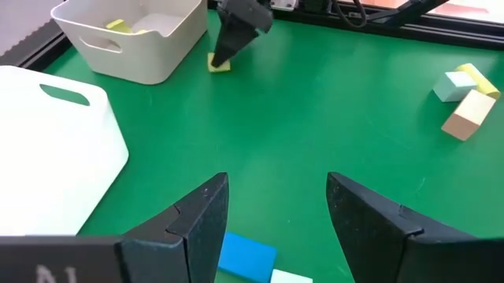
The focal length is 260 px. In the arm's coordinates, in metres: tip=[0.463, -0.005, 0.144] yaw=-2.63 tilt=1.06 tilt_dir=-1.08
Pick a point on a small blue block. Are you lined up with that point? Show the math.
Small blue block: at (247, 256)
Going straight down, the gripper lands at: (259, 268)
Gap right in the picture ~ -0.010 m
Gap up in the picture ~ 0.009 m
Picture right, in the arm's axes = (cos(yaw), sin(yaw)) = (cos(-2.63), sin(-2.63)) = (-0.872, -0.490)
Picture up, in the arm's axes = (-sin(yaw), cos(yaw)) = (0.490, -0.872)
Move = gap right * picture right + gap up * picture up = -0.010 * (-0.872, -0.490) + 0.009 * (0.490, -0.872) = (0.013, -0.003) m
Target = tip + move = (0.463, -0.005) + (0.013, -0.003) = (0.476, -0.008) m
Distance to move = sqrt(0.013**2 + (-0.003)**2) = 0.013 m
Lined up (within 0.02 m)? 0.013 < 0.02, so yes
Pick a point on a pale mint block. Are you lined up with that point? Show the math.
Pale mint block: at (455, 83)
Going straight down, the gripper lands at: (259, 268)
Gap right in the picture ~ 0.258 m
Gap up in the picture ~ 0.221 m
Picture right, in the arm's axes = (cos(yaw), sin(yaw)) = (cos(-2.63), sin(-2.63)) = (-0.872, -0.490)
Picture up, in the arm's axes = (-sin(yaw), cos(yaw)) = (0.490, -0.872)
Move = gap right * picture right + gap up * picture up = 0.258 * (-0.872, -0.490) + 0.221 * (0.490, -0.872) = (-0.117, -0.319) m
Target = tip + move = (0.463, -0.005) + (-0.117, -0.319) = (0.346, -0.324) m
Distance to move = sqrt((-0.117)**2 + (-0.319)**2) = 0.340 m
Lined up (within 0.02 m)? 0.340 >= 0.02, so no
